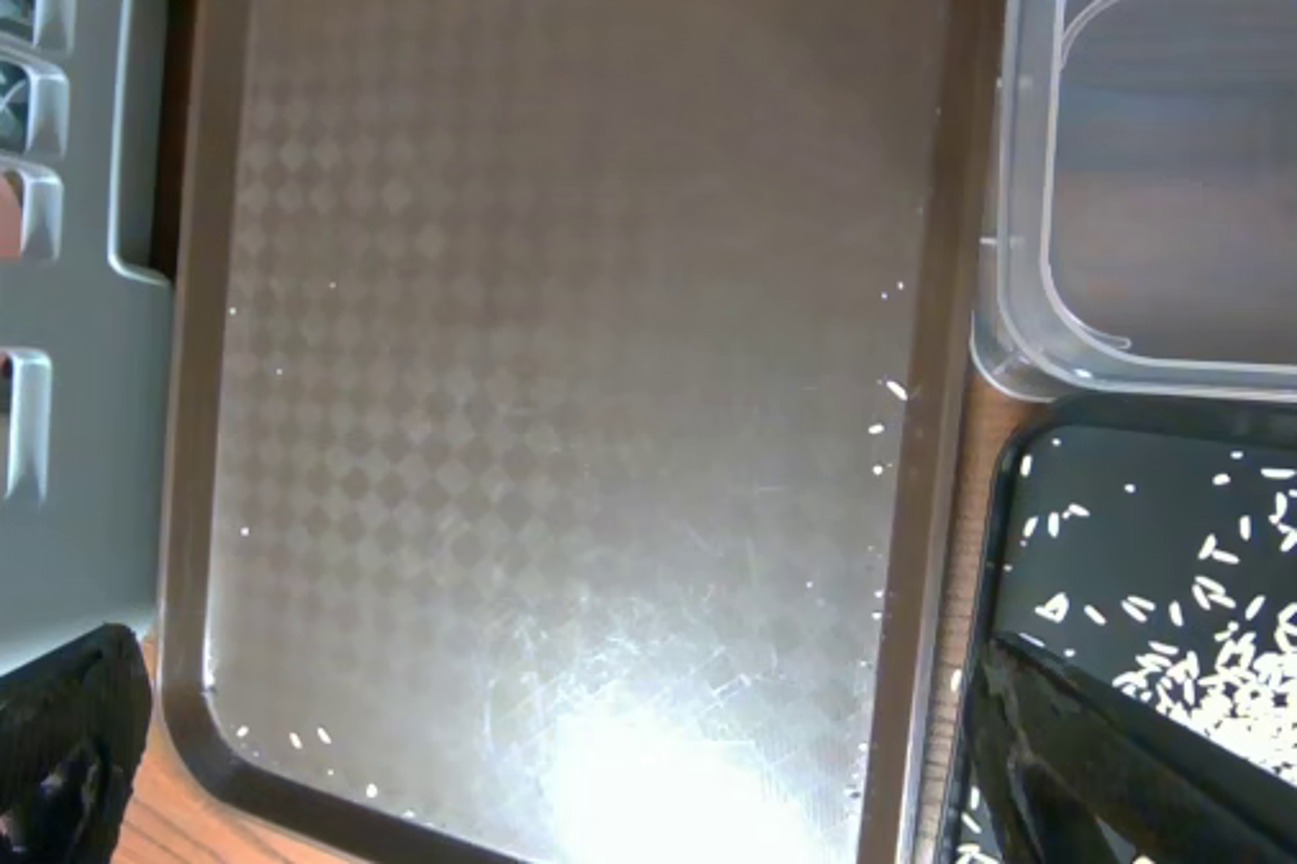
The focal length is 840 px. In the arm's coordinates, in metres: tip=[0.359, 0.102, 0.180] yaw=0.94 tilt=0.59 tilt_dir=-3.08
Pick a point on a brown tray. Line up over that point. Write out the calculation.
Brown tray: at (585, 170)
Going straight down, the gripper lands at: (778, 517)
Error right in the image ≈ -0.065 m
Error up in the image ≈ 0.118 m
Image right, in the arm's axes = (cos(yaw), sin(yaw)) = (cos(0.94), sin(0.94)) = (0.590, 0.808)
Image up, in the arm's axes = (-sin(yaw), cos(yaw)) = (-0.808, 0.590)
Move = error right · image right + error up · image up = -0.065 · (0.590, 0.808) + 0.118 · (-0.808, 0.590) = (-0.134, 0.017) m
New position = tip + move = (0.359, 0.102) + (-0.134, 0.017) = (0.225, 0.119) m
Distance to move = √((-0.134)² + 0.017²) = 0.135 m
Lined up before moving (within 0.02 m)? 0.135 ≥ 0.02, so no
